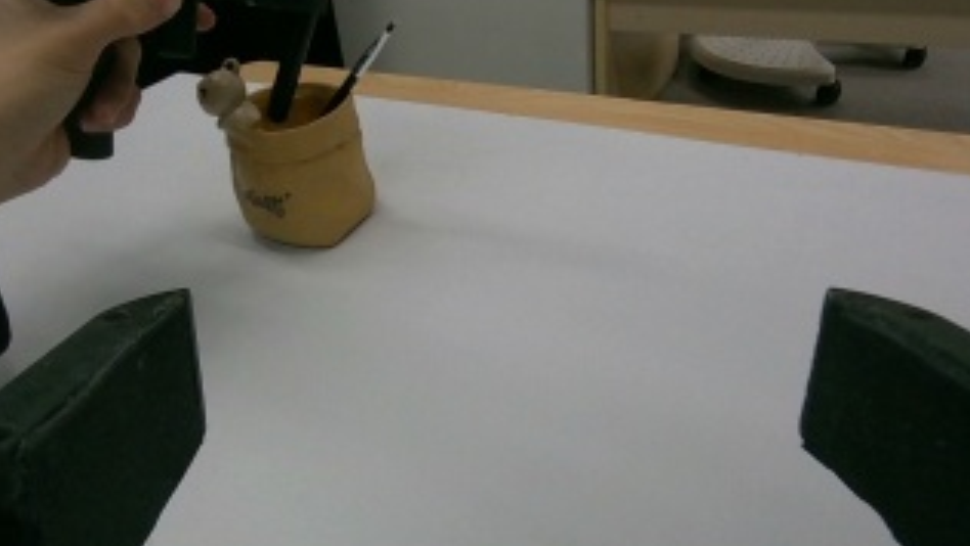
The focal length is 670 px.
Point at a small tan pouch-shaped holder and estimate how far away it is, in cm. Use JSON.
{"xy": [305, 182], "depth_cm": 36.9}
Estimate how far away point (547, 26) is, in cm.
153.8
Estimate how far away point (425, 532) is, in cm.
23.5
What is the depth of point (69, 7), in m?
0.272
